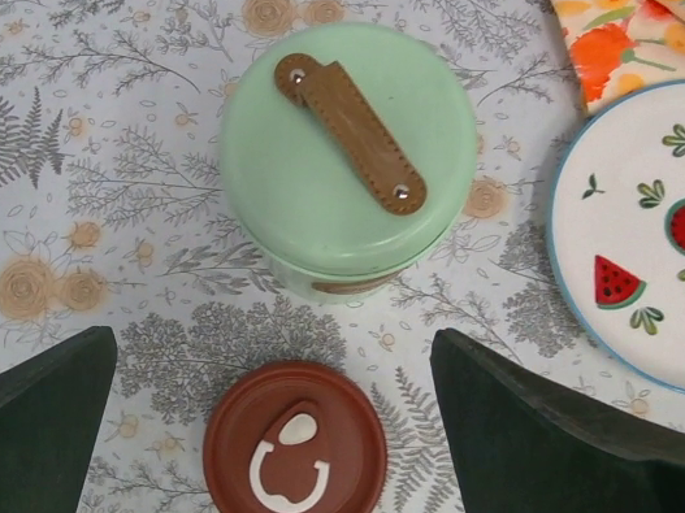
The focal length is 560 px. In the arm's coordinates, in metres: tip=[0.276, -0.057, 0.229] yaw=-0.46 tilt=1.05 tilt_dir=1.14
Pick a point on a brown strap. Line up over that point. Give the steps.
Brown strap: pixel (319, 88)
Going straight down, the gripper lands at: (296, 354)
Offset right in the image ≈ 0.013 m
Offset up in the image ≈ 0.095 m
Image right, in the arm's axes = (cos(yaw), sin(yaw)) = (cos(-0.46), sin(-0.46)) = (0.896, -0.444)
Image up, in the arm's axes = (-sin(yaw), cos(yaw)) = (0.444, 0.896)
Move = offset right × image right + offset up × image up = 0.013 × (0.896, -0.444) + 0.095 × (0.444, 0.896) = (0.054, 0.079) m
New position = tip + move = (0.276, -0.057) + (0.054, 0.079) = (0.330, 0.022) m
Distance to move = √(0.054² + 0.079²) = 0.096 m
Lined up to begin with (within 0.02 m)? 0.096 ≥ 0.02, so no
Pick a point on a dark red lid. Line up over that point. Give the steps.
Dark red lid: pixel (293, 443)
Going straight down, the gripper lands at: (296, 354)
Offset right in the image ≈ -0.002 m
Offset up in the image ≈ -0.055 m
Image right, in the arm's axes = (cos(yaw), sin(yaw)) = (cos(-0.46), sin(-0.46)) = (0.896, -0.444)
Image up, in the arm's axes = (-sin(yaw), cos(yaw)) = (0.444, 0.896)
Move = offset right × image right + offset up × image up = -0.002 × (0.896, -0.444) + (-0.055) × (0.444, 0.896) = (-0.026, -0.048) m
New position = tip + move = (0.276, -0.057) + (-0.026, -0.048) = (0.250, -0.105) m
Distance to move = √((-0.026)² + (-0.048)²) = 0.055 m
Lined up to begin with (within 0.02 m)? 0.055 ≥ 0.02, so no
